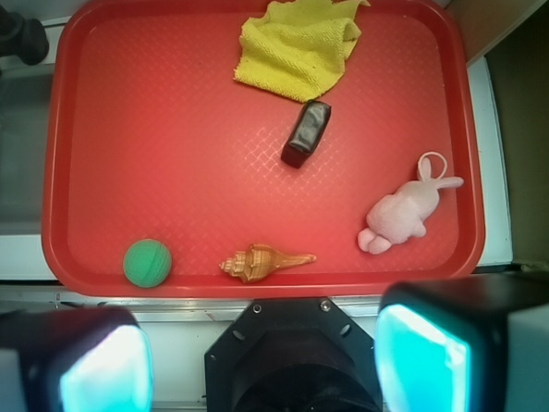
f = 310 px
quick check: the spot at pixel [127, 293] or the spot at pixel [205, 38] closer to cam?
The spot at pixel [127, 293] is nearer.
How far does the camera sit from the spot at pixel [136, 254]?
The camera is 0.243 meters from the spot at pixel [136, 254].
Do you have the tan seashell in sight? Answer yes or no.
Yes
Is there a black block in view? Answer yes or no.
Yes
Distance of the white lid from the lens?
I can't see the white lid here.
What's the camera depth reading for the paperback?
I can't tell, because I don't see any paperback.
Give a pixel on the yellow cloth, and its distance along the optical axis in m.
[299, 43], 0.285 meters
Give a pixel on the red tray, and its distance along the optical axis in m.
[171, 163], 0.285 meters
